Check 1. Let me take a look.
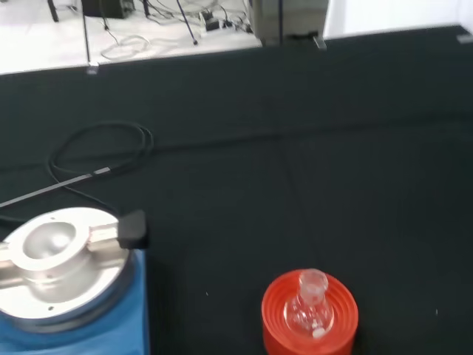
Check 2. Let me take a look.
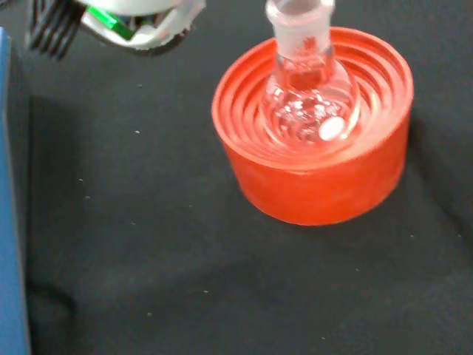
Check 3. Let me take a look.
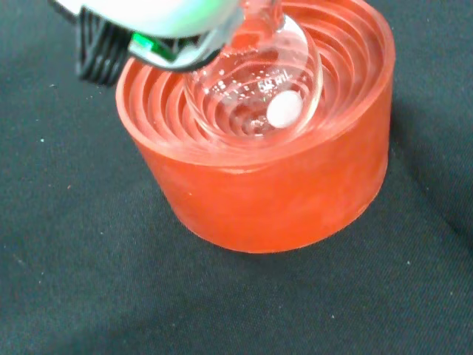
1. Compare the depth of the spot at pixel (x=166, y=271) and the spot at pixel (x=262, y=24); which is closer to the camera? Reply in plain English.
Going with the spot at pixel (x=262, y=24).
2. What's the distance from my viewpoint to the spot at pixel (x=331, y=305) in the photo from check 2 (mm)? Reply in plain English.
I'd say 204 millimetres.
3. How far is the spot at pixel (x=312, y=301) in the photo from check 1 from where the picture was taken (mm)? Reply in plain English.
Roughly 424 millimetres.
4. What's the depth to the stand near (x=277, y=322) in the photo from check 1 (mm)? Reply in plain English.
About 452 millimetres.
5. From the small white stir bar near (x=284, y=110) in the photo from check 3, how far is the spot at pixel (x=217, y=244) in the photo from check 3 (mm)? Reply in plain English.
It comes to 57 millimetres.
